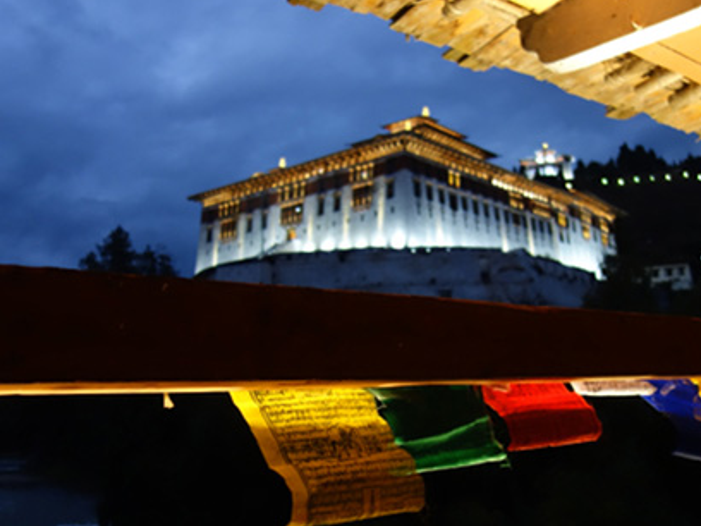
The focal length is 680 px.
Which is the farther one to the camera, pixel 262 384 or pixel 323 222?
pixel 323 222

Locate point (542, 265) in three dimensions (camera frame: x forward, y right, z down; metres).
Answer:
(40.11, 11.49, 0.16)

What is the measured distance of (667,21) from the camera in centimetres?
275

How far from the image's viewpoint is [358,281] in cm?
3895

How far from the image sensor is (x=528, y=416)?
2.52m

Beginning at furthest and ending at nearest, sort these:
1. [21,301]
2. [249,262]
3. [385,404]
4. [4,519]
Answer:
[249,262] → [4,519] → [385,404] → [21,301]

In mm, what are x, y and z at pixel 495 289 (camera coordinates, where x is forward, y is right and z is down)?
(37707, 8143, 1495)

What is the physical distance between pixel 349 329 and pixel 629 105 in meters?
3.19

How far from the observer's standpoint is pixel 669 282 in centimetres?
4262

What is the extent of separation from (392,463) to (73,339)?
1101 millimetres

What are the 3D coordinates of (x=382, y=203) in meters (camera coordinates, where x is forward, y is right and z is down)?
(39.90, 1.89, -3.46)

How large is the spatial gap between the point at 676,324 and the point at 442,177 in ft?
131

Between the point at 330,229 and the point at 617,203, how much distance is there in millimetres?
32762

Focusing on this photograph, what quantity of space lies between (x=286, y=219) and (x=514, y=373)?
42553 millimetres

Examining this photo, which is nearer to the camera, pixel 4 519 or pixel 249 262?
pixel 4 519

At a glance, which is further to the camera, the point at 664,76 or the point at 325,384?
the point at 664,76

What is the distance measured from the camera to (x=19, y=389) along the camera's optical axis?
1207 millimetres

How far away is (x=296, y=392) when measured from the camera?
1.95 meters

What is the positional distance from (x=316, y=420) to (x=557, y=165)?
223 ft

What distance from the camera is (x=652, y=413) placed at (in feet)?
82.6

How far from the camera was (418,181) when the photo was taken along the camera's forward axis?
131 ft

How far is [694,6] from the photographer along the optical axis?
266 centimetres

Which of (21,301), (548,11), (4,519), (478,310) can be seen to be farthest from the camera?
(4,519)
